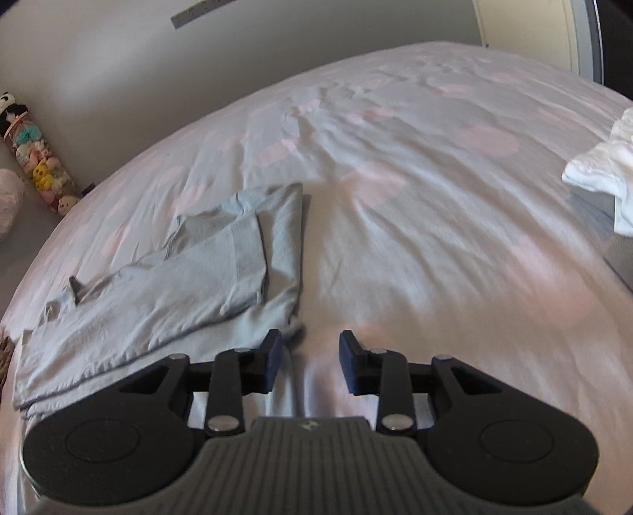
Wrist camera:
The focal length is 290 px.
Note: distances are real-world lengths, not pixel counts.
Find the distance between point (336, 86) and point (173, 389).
Taking depth into account, point (336, 86) and point (173, 389) are 0.655 meters apart.

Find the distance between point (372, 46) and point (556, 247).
Taking depth into account, point (372, 46) and point (556, 247) are 1.848 meters apart.

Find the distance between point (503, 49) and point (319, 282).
Taking depth into account, point (503, 49) and point (319, 282) are 2.189 meters apart.

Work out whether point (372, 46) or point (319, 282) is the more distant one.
Between point (372, 46) and point (319, 282), the one lying at greater depth is point (372, 46).

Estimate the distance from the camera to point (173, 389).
The z-distance from the camera to point (173, 389) is 0.067 meters.

